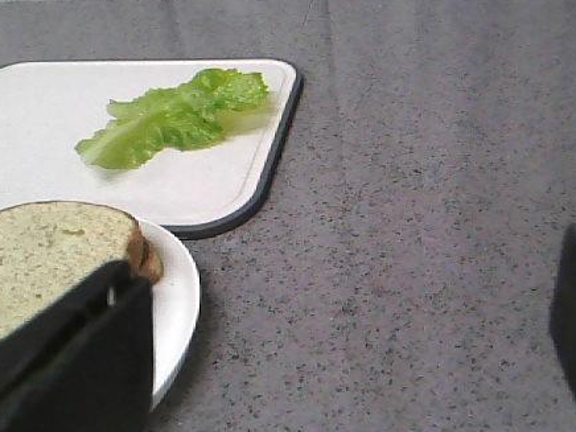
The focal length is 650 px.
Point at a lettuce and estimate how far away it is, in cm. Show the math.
Pixel: (176, 118)
Opposite edges: (77, 151), (267, 88)
Apparent size = √((267 - 77)² + (151 - 88)²) = 200 px
Actual size ≈ 15.1 cm
Distance from the camera = focal length × actual size / apparent size = 650 × 15.1 / 200 = 49.1 cm
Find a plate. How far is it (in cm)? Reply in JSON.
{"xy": [176, 296], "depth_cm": 36.4}
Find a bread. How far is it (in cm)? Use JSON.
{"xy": [32, 250], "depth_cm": 36.0}
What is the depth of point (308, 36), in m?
0.676
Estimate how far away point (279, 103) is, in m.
0.549
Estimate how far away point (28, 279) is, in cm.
34.1
